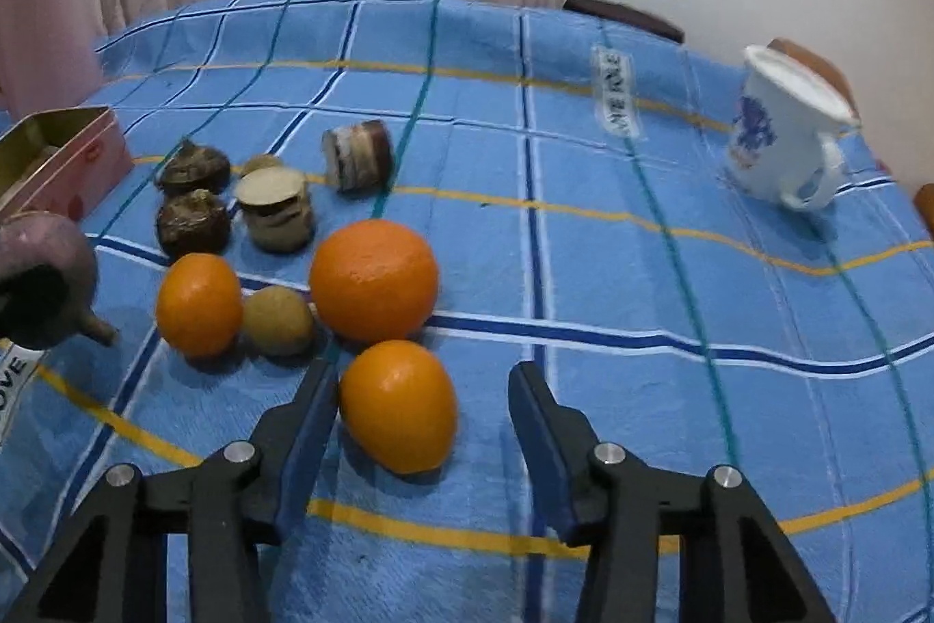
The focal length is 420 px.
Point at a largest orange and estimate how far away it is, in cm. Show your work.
Position in the image: (372, 281)
Edge pixels: (309, 293), (439, 271)
Size in pixels = sqrt((439 - 309)^2 + (293 - 271)^2) = 132 px
True size: about 4.6 cm
Distance from the camera = focal length * true size / size in pixels = 420 * 4.6 / 132 = 14.6 cm
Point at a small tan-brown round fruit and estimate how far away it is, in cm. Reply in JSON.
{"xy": [278, 320], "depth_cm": 13.7}
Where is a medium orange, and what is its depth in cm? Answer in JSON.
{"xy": [199, 303], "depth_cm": 12.8}
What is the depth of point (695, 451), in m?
0.114
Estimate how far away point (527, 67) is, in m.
0.308
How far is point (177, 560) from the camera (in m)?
0.088
